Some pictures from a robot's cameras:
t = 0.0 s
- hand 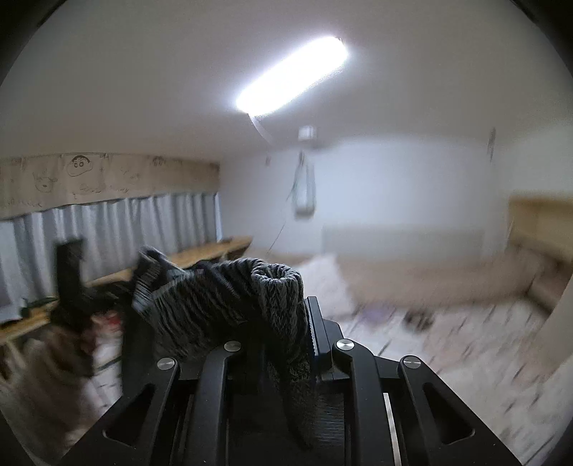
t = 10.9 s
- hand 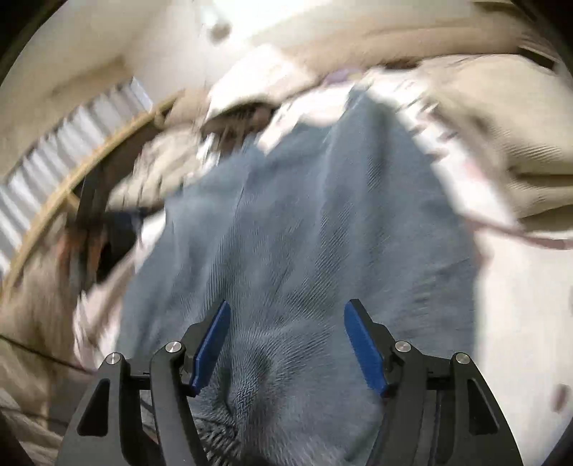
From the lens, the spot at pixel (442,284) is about 0.1 m away.
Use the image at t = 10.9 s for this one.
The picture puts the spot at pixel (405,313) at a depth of 0.1 m.
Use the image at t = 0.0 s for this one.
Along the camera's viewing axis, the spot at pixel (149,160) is 1.1 m out.
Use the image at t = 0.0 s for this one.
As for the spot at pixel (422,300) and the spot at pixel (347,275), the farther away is the spot at pixel (347,275).
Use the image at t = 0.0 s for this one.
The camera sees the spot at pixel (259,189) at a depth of 1.6 m.
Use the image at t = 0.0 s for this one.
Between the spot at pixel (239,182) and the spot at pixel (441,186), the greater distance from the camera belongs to the spot at pixel (239,182).
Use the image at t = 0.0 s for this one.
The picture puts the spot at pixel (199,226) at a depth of 1.6 m.
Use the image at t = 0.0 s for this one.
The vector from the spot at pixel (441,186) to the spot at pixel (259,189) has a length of 1.3 m.
